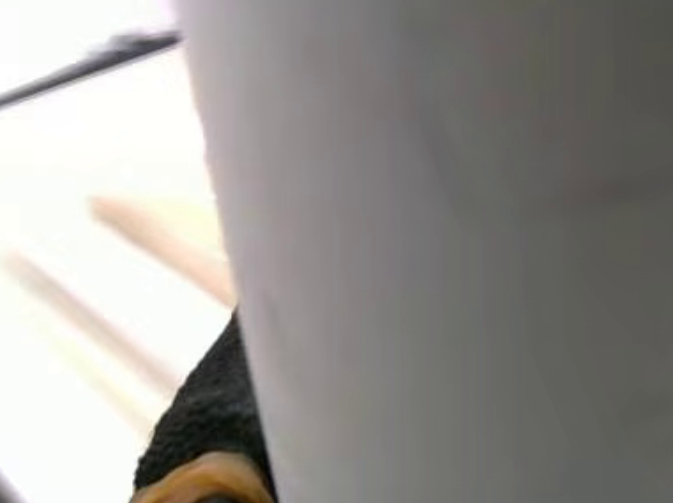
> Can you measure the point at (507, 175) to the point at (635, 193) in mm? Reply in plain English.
8 millimetres or so.
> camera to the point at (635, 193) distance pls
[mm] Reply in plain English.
43 millimetres from the camera.
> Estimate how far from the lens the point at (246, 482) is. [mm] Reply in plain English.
Maybe 66 millimetres.
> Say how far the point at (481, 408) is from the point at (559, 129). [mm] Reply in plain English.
Estimated: 22 millimetres.
